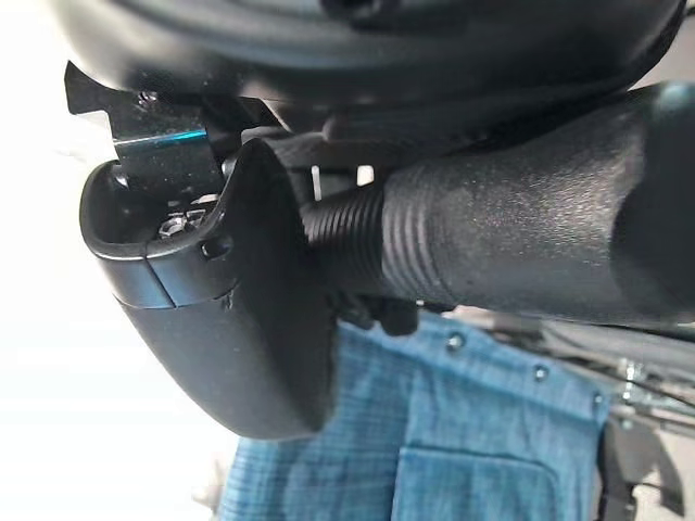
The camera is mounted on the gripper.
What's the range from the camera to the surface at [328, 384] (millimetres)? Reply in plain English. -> 90 millimeters or so.
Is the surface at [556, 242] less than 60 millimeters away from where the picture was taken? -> Yep
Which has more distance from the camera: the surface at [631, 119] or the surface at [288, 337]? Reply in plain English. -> The surface at [288, 337] is farther.
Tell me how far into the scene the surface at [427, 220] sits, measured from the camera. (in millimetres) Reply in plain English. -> Depth: 62 millimeters.
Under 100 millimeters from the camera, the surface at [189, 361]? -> Yep
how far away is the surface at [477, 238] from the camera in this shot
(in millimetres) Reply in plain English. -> 56 millimeters, roughly.
